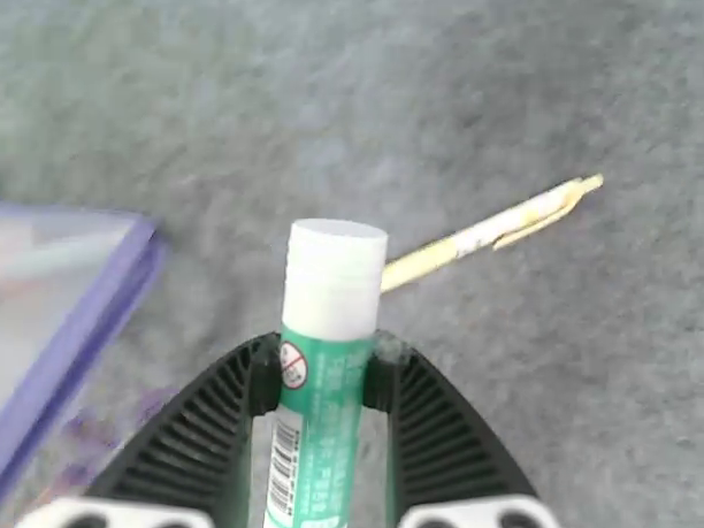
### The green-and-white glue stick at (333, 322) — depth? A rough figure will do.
It's about 12 centimeters away.

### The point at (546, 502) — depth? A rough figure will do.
It's about 27 centimeters away.

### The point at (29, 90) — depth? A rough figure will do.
It's about 26 centimeters away.

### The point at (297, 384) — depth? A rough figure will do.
It's about 12 centimeters away.

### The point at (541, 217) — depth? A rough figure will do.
It's about 26 centimeters away.

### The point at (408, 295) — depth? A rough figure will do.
It's about 26 centimeters away.

